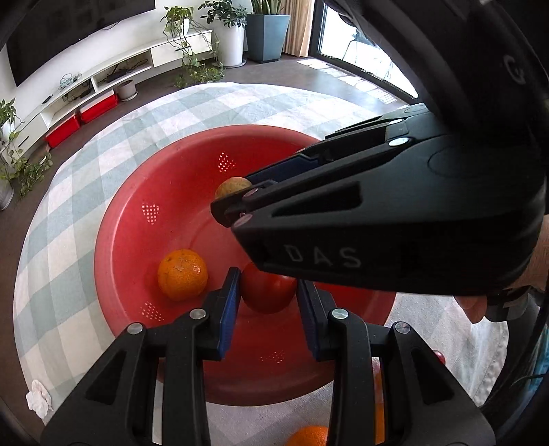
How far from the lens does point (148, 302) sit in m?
0.113

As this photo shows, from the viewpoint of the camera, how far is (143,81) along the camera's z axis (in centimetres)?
148.2

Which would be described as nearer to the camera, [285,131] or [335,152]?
[335,152]

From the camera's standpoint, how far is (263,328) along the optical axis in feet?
0.427

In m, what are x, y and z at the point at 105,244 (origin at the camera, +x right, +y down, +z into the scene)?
(-0.104, 0.016, 0.106)

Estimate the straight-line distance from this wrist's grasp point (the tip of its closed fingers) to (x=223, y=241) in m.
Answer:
0.057

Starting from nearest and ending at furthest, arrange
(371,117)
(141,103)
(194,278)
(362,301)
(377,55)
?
(362,301) → (194,278) → (371,117) → (141,103) → (377,55)

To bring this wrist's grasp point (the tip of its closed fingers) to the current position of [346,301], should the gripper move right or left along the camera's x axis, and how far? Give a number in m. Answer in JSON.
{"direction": "right", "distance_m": 0.047}

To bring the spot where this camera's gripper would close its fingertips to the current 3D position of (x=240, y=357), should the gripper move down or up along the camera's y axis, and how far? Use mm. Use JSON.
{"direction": "down", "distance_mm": 43}

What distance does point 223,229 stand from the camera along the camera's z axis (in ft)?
0.582

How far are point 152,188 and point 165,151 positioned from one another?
0.033m

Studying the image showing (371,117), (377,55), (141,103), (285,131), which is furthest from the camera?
(377,55)

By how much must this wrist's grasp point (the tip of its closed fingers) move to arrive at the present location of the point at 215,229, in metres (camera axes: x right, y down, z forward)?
(-0.044, -0.027, 0.046)

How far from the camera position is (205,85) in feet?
1.137

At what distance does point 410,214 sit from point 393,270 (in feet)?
0.039

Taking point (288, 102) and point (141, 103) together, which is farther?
point (141, 103)

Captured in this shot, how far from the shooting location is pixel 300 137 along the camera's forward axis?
0.543 feet

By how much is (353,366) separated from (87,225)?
10.25 inches

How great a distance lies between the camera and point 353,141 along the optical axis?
9.5cm

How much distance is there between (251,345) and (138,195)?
0.132 meters

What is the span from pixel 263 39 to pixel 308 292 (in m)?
2.158

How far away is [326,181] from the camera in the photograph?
5.9cm

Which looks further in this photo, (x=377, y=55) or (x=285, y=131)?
(x=377, y=55)

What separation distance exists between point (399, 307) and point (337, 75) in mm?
2156

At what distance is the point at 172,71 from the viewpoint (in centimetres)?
158.1

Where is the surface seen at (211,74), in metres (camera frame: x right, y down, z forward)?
(-0.454, -1.166, 1.368)

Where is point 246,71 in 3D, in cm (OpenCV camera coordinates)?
(-18.5, -131.6, 153.6)
